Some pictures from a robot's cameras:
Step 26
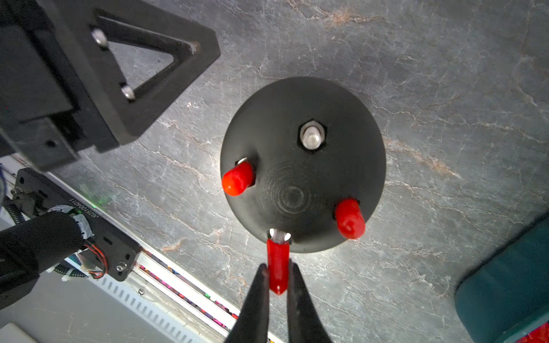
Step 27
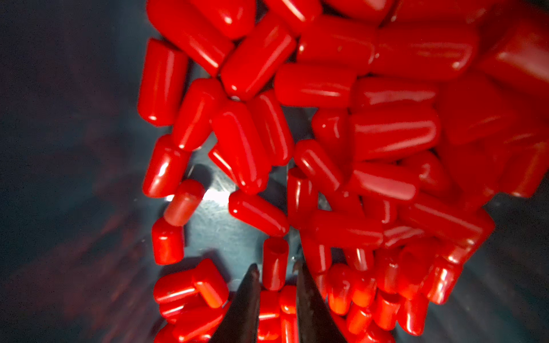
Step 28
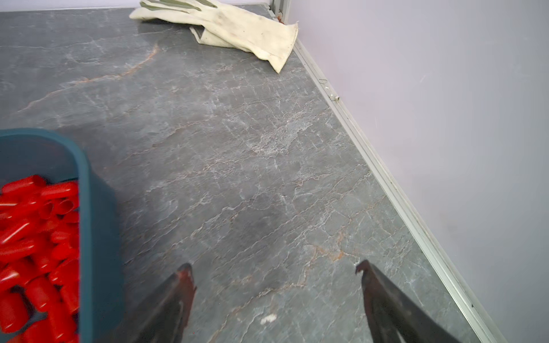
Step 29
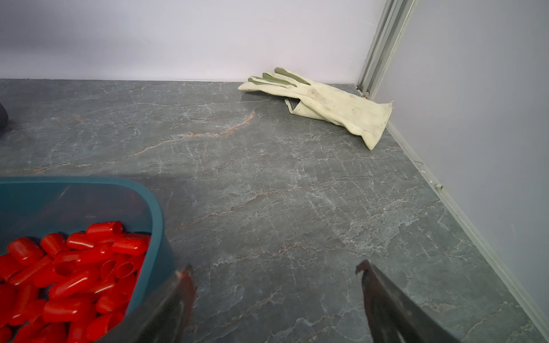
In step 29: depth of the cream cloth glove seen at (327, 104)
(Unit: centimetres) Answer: 30.4 cm.
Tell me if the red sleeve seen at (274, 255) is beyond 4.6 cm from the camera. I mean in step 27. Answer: Yes.
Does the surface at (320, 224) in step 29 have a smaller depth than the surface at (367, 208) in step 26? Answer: No.
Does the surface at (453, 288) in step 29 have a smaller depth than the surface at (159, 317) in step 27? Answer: No.
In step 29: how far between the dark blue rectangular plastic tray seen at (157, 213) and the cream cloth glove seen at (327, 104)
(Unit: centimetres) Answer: 26.8 cm.
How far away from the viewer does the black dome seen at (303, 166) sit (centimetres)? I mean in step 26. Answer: 9.4 cm.
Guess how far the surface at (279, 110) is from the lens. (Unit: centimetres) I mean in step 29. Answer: 33.0 cm.
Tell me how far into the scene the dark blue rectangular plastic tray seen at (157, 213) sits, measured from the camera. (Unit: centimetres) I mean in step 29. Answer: 12.5 cm.
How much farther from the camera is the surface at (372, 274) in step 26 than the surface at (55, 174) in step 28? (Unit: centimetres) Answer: 6.5 cm.
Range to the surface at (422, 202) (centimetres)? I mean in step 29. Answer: 22.7 cm.
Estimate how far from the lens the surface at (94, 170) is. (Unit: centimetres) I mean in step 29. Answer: 22.3 cm.
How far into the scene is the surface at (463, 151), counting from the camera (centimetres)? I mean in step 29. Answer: 26.3 cm.
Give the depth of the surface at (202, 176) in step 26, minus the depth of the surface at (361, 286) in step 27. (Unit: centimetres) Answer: 14.4 cm.
